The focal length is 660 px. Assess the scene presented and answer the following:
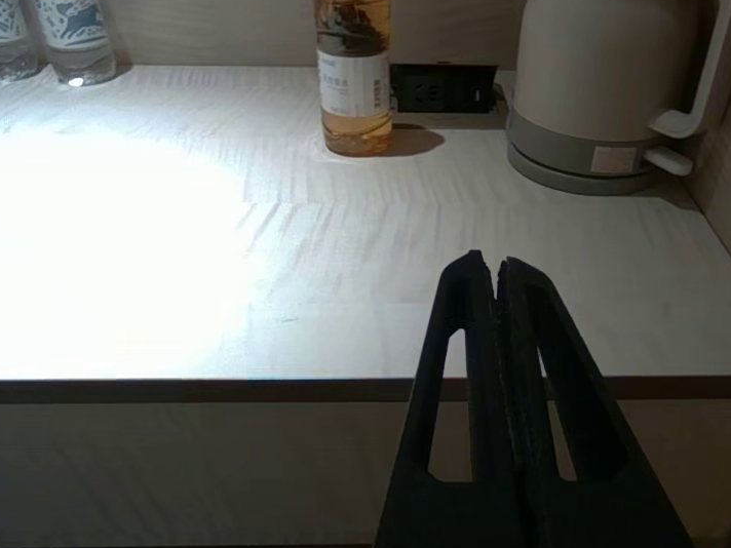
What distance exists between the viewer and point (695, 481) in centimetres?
43.6

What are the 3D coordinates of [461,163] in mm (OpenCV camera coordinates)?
(87, -99, 592)

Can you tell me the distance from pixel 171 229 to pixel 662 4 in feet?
1.29

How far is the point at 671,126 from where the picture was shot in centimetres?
48.5

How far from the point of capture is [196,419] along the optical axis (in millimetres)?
403

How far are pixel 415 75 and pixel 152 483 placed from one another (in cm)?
46.5

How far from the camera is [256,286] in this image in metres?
0.46

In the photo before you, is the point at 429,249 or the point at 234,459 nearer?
the point at 234,459

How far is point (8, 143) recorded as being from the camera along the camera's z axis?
2.132 feet

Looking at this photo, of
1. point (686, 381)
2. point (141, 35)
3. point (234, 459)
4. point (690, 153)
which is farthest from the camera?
point (141, 35)

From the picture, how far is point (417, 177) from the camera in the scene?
22.55 inches

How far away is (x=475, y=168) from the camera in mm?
584

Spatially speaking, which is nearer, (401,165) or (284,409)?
(284,409)

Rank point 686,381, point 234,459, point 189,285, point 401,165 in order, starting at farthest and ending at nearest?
point 401,165 → point 189,285 → point 234,459 → point 686,381

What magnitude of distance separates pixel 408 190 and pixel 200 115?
0.834ft

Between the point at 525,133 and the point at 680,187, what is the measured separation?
140 millimetres

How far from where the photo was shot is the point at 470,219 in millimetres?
517

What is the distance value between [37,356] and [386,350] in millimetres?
203

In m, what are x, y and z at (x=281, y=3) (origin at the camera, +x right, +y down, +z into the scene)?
(-0.089, -0.300, 0.767)

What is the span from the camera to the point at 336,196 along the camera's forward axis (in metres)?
0.55

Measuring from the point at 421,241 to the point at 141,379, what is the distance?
21.4 cm

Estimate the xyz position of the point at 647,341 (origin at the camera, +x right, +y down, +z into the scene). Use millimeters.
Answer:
(179, 42, 399)
